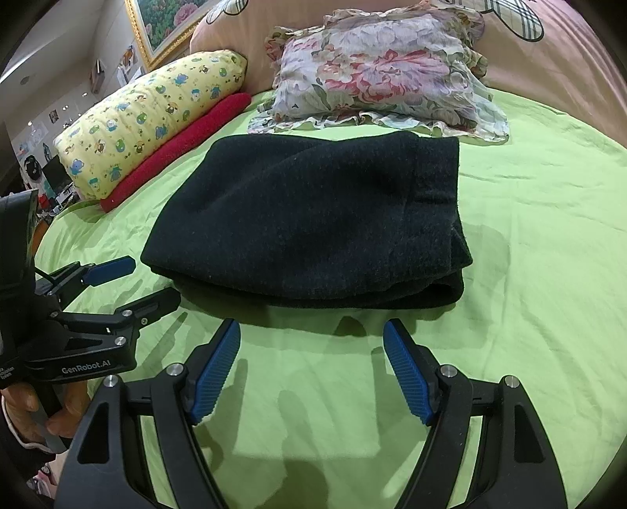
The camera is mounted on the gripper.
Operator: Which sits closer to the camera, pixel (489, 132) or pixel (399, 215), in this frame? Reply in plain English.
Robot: Of the two, pixel (489, 132) and pixel (399, 215), the one nearest the camera is pixel (399, 215).
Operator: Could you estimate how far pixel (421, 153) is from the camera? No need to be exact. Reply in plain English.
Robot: The distance from the camera to pixel (421, 153) is 12 cm.
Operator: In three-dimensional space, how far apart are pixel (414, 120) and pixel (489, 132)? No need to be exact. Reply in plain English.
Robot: The distance separating pixel (414, 120) and pixel (489, 132) is roughly 11 cm.
